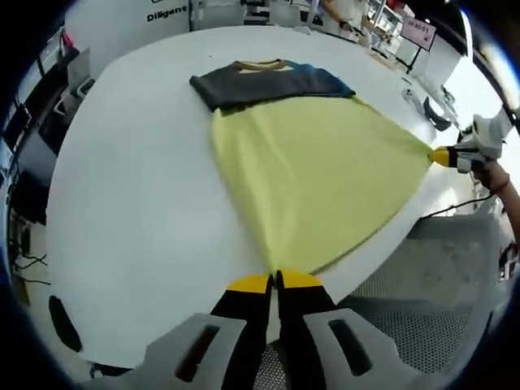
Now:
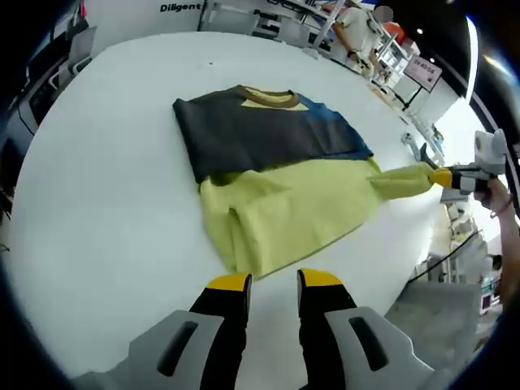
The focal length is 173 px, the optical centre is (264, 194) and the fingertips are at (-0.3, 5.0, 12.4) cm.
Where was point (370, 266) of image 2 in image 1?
[372, 190]
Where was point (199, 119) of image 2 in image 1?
[210, 86]
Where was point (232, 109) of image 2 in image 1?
[232, 75]
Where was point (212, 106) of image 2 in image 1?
[217, 76]
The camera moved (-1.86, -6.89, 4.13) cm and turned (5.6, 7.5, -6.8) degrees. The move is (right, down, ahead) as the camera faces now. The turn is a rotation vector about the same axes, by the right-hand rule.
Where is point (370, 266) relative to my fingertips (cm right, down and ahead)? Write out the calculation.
Match in image 1: (372, 190)
Lens distortion: too large to triangulate
Depth by eye ≈ 18.3 cm
Right of the camera ≈ 14.3 cm
Down from the camera ≈ 9.6 cm
Offset = (right, down, depth) − fingertips = (14.3, 9.6, 18.3) − (-0.3, 5.0, 12.4) = (14.6, 4.6, 5.9) cm
Would closing now pinch that exact spot? no
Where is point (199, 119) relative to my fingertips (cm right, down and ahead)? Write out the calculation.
Match in image 1: (210, 86)
Lens distortion: too large to triangulate
Depth by eye ≈ 19.7 cm
Right of the camera ≈ -8.4 cm
Down from the camera ≈ -9.7 cm
Offset = (right, down, depth) − fingertips = (-8.4, -9.7, 19.7) − (-0.3, 5.0, 12.4) = (-8.1, -14.7, 7.3) cm
Would closing now pinch that exact spot? no
